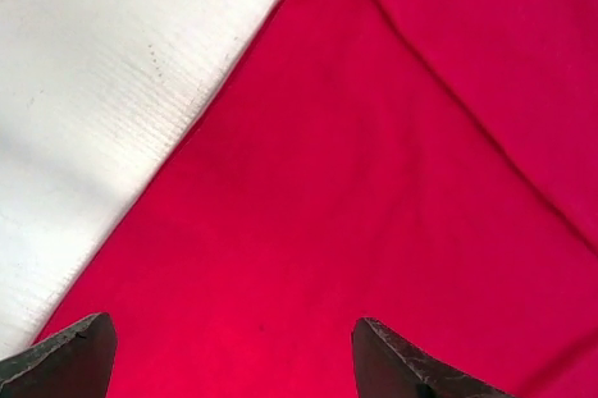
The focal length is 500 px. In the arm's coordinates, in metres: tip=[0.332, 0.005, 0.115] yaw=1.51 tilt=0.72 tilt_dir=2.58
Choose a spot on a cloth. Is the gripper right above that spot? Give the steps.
Cloth: at (428, 154)
Going straight down, the gripper lands at: (158, 255)
Offset right in the image ≈ 0.150 m
Offset up in the image ≈ 0.044 m
Image right, in the arm's axes = (cos(yaw), sin(yaw)) = (cos(1.51), sin(1.51)) = (0.061, 0.998)
Image up, in the arm's axes = (-sin(yaw), cos(yaw)) = (-0.998, 0.061)
Move = offset right × image right + offset up × image up = 0.150 × (0.061, 0.998) + 0.044 × (-0.998, 0.061) = (-0.035, 0.152) m
New position = tip + move = (0.332, 0.005) + (-0.035, 0.152) = (0.297, 0.157) m
Distance to move = √((-0.035)² + 0.152²) = 0.156 m
Lined up (within 0.02 m)? 0.156 ≥ 0.02, so no
